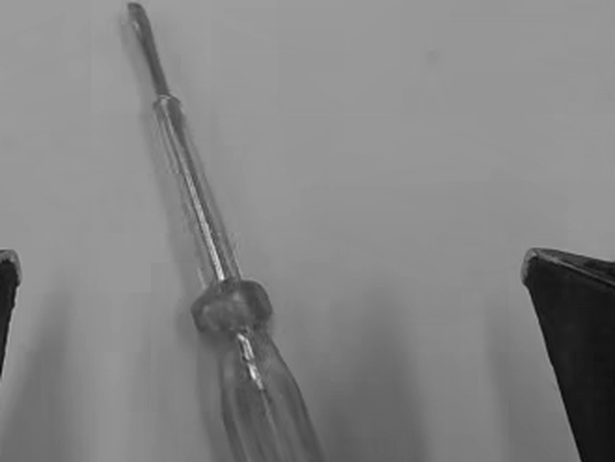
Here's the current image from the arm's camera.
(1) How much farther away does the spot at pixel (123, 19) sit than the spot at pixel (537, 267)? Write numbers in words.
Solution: four centimetres
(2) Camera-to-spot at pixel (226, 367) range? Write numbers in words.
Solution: twelve centimetres
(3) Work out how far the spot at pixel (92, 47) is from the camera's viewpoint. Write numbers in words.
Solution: fourteen centimetres
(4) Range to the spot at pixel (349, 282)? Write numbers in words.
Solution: thirteen centimetres
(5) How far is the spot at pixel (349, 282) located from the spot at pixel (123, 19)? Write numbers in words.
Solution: seven centimetres
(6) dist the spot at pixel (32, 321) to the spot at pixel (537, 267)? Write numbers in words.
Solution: eight centimetres
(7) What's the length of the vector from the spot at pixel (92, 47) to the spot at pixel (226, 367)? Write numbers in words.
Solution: seven centimetres
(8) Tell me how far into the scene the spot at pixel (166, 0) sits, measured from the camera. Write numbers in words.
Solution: fourteen centimetres
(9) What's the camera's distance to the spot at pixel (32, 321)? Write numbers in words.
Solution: eleven centimetres
